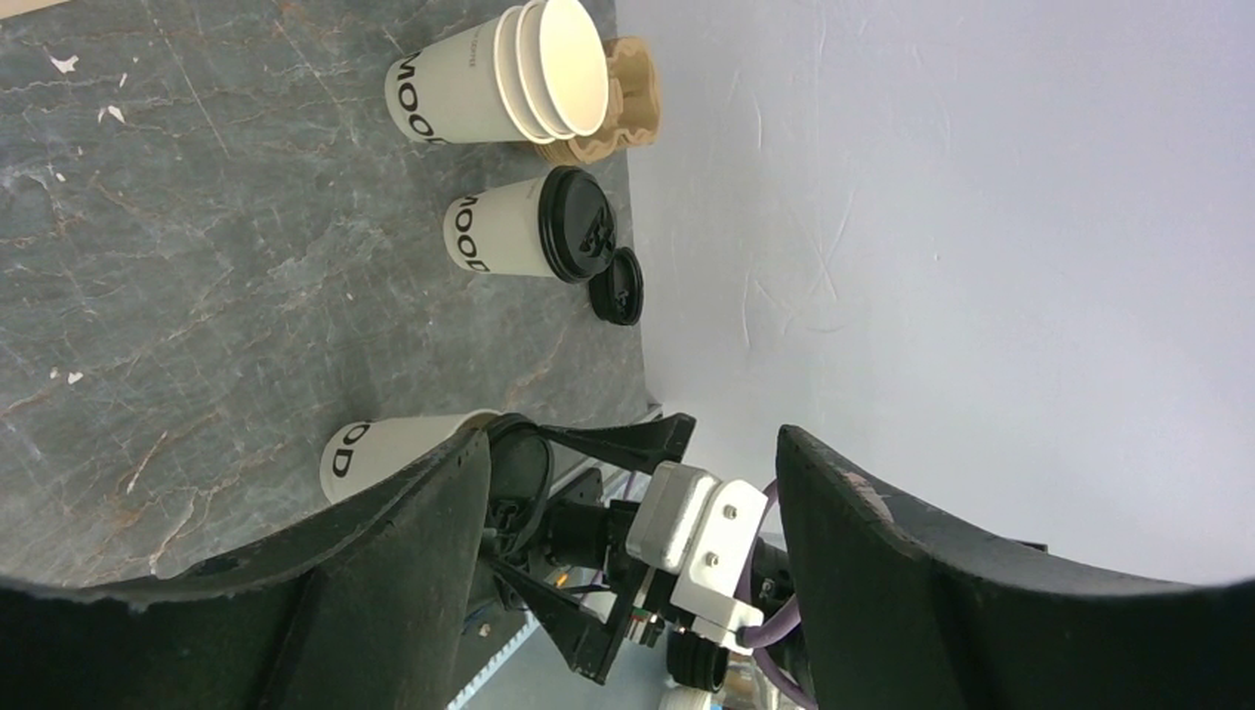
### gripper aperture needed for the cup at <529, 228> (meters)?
0.072

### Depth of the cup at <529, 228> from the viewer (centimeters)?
46.7

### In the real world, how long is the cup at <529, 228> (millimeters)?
135

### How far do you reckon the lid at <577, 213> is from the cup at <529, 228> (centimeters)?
3.8

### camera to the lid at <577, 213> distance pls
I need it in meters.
0.476

